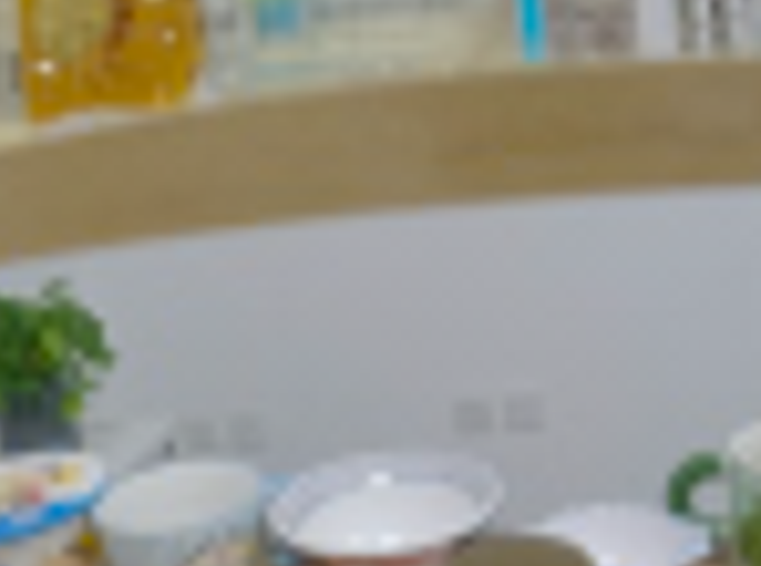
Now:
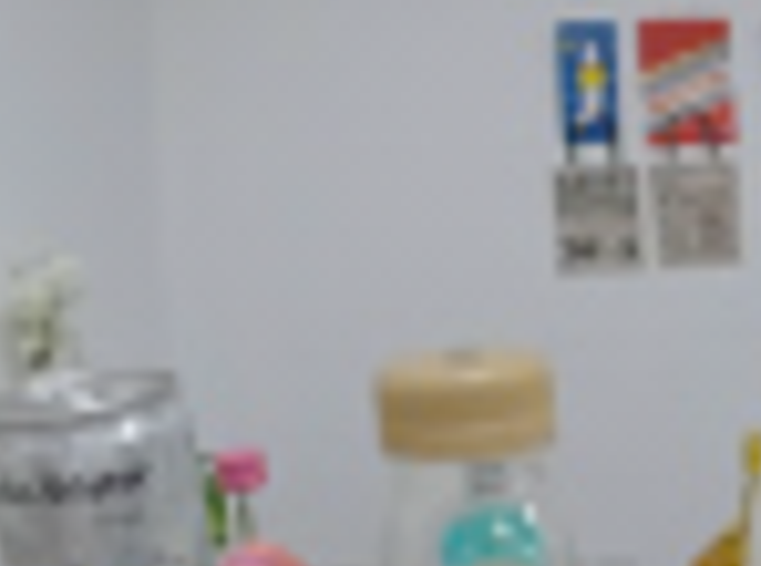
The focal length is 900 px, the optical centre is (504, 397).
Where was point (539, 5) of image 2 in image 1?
out of view
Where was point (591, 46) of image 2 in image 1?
out of view
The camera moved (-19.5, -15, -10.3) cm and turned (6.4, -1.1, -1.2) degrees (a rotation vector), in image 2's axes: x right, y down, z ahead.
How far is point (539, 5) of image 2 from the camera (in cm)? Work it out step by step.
Same point in image 1: out of view, so can't triangulate
Depth ≈ 186.4 cm
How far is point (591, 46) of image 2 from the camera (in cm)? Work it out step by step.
Same point in image 1: out of view, so can't triangulate
Depth ≈ 187.7 cm
